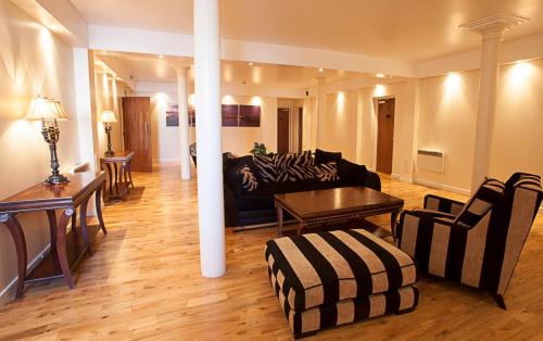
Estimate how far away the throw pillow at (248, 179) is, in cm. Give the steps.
Endpoints: (241, 167), (253, 190)
Physical size ≈ 33.0 cm
Size in pixels = √((253 − 241)² + (190 − 167)²) = 26 px
Focal length ≈ 300 px
Depth = focal length × physical size / size in pixels = 300 × 33.0 / 26 = 380.8 cm
